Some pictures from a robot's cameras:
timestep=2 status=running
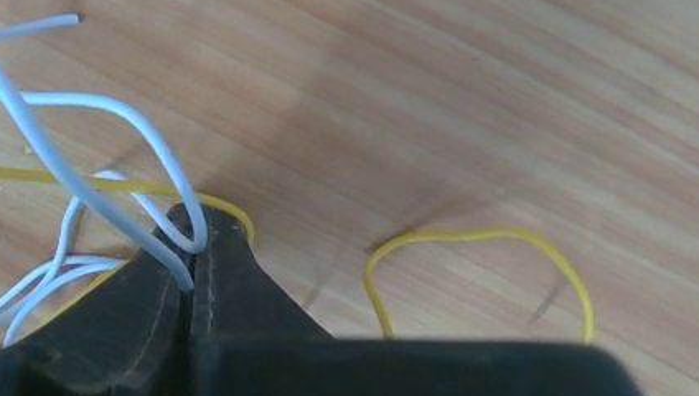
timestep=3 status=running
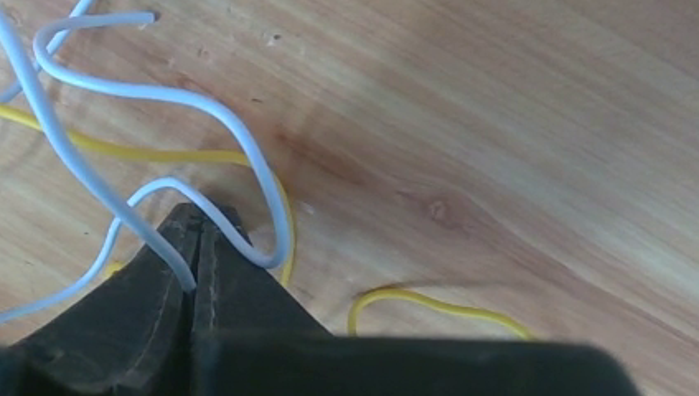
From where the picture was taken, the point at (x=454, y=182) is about 14 cm away.
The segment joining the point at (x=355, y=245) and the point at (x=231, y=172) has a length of 3 cm.
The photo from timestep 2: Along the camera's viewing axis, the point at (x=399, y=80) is 13 cm out.
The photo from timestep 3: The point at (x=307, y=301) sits 16 cm from the camera.
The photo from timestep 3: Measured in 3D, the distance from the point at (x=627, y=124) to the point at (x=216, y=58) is 7 cm.
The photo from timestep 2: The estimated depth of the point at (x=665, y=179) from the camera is 15 cm.
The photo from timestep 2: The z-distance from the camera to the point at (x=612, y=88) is 13 cm.
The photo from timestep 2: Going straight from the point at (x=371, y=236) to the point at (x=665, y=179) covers 6 cm.
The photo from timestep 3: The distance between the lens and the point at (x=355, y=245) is 15 cm.
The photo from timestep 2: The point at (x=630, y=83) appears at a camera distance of 13 cm.
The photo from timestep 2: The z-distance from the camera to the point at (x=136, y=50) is 12 cm.
